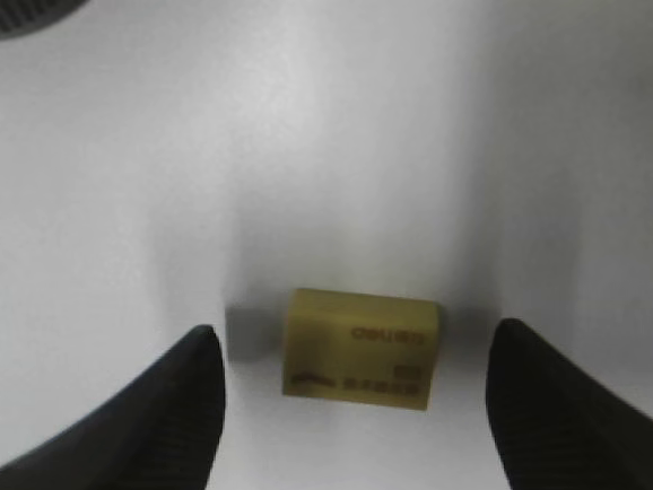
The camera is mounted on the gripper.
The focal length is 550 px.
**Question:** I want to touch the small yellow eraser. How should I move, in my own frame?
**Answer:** 1 millimeter to the right, 8 millimeters up and 4 millimeters back in the gripper frame.

